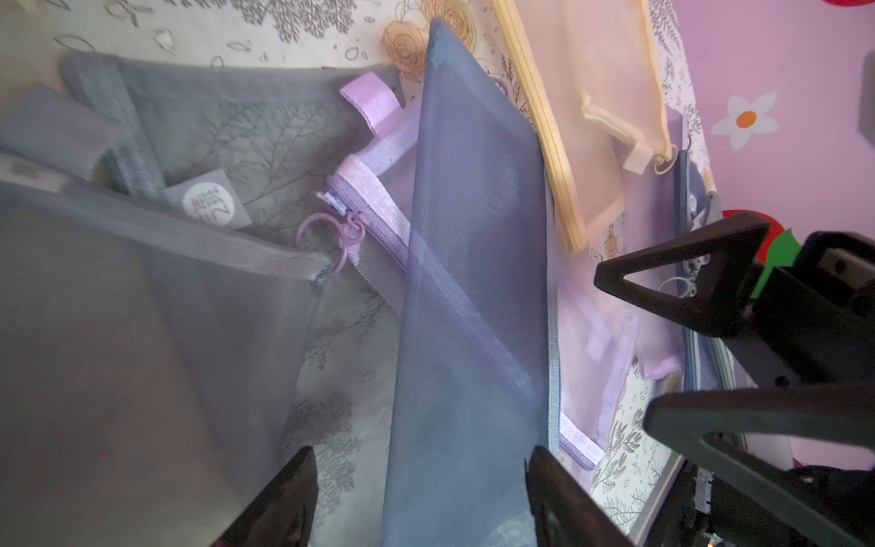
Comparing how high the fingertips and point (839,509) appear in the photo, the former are higher.
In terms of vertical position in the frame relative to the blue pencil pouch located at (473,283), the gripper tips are further down.
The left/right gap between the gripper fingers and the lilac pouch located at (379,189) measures 1.8 cm to the left.
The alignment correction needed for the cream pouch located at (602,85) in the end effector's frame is 12.5 cm to the right and 10.8 cm up.
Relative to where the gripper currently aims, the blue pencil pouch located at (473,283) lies 2.2 cm to the right and 2.2 cm up.
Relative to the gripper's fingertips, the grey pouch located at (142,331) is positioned 9.4 cm to the left, 2.9 cm up and 2.1 cm forward.
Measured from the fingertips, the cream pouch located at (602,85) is 25.3 cm away.
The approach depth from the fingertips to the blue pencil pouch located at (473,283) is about 6.8 cm.
